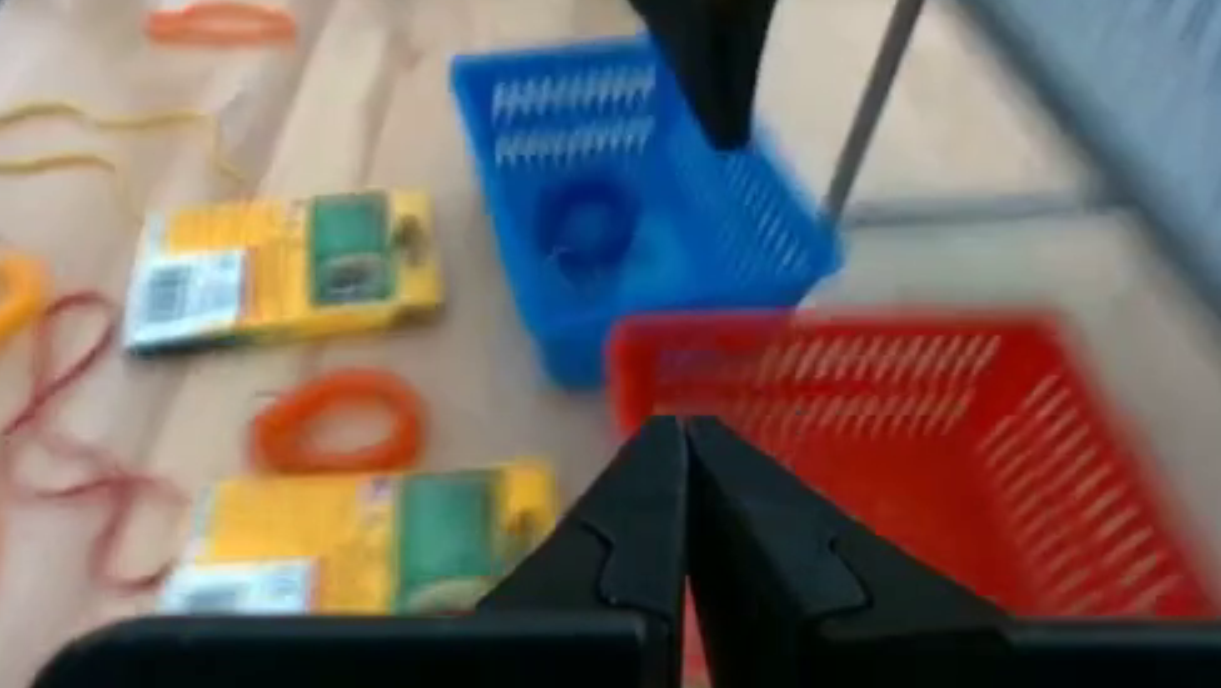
object width the barcode label at (186, 301) ... 0.04 meters
